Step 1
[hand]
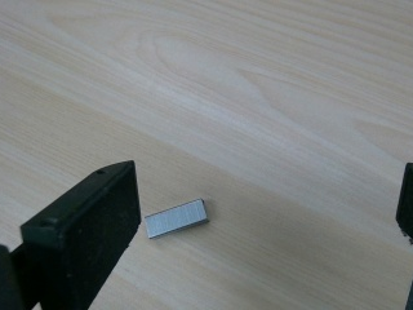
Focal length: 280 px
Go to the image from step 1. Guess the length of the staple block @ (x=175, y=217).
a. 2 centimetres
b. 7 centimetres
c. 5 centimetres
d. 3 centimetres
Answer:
d. 3 centimetres
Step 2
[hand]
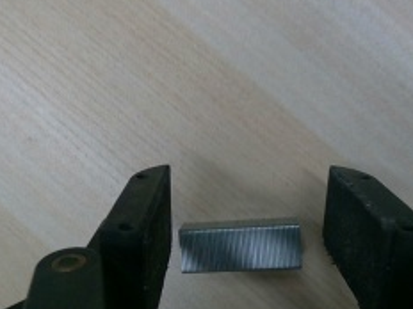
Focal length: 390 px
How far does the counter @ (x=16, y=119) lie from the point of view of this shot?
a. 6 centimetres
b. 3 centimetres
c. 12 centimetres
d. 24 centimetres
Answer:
c. 12 centimetres
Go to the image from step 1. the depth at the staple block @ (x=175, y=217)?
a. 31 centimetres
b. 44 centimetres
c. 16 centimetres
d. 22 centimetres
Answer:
c. 16 centimetres
